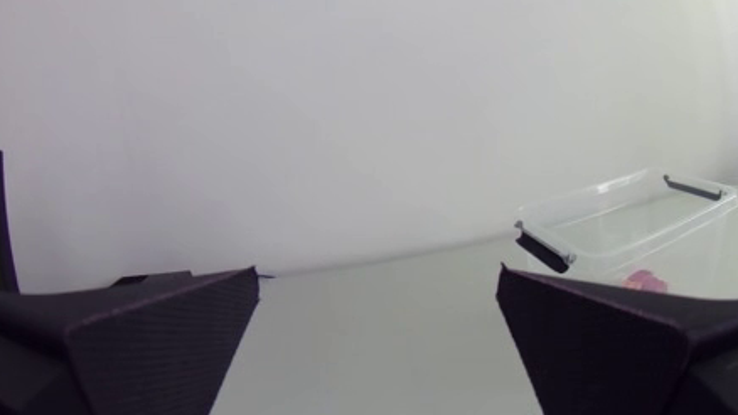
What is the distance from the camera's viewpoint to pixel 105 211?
2.821 ft

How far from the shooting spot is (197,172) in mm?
814

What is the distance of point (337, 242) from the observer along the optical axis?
33.25 inches

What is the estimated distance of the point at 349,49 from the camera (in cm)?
72.2

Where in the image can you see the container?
(620, 221)

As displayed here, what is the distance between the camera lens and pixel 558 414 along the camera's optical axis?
0.226ft

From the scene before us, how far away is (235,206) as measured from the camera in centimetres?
83.3

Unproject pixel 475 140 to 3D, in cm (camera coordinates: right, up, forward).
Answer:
(22.3, 13.7, 76.3)

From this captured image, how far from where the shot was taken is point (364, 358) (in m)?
0.52

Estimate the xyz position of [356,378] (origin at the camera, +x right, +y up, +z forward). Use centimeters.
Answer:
(-1.8, -23.3, 48.3)

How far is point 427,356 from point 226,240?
1.853ft

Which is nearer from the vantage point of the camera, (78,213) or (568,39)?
(568,39)

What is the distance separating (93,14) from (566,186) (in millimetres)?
1251

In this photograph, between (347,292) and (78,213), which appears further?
(78,213)

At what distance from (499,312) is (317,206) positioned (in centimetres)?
44.5

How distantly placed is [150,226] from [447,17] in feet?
2.81

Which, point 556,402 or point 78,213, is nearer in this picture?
point 556,402

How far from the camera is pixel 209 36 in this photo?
721 mm
